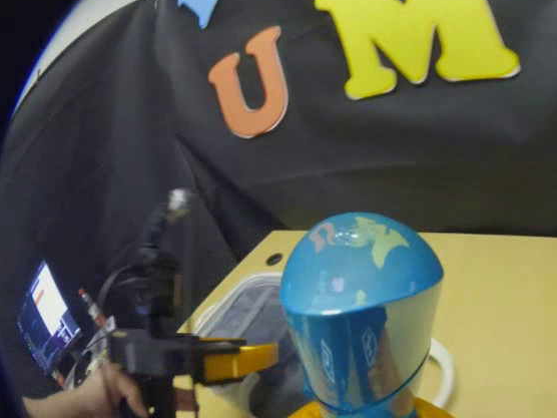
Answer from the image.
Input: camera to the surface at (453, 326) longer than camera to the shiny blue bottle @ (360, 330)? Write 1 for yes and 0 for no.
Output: 1
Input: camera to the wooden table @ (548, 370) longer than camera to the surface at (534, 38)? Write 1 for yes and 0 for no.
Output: 0
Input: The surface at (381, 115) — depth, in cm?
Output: Roughly 63.9 centimeters from the viewpoint.
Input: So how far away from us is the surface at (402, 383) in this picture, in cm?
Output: 6.9 centimeters, roughly.
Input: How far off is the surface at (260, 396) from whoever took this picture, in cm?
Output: Looks like 44.3 centimeters.
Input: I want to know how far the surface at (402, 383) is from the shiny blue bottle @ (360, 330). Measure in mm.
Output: I get 31 millimeters.
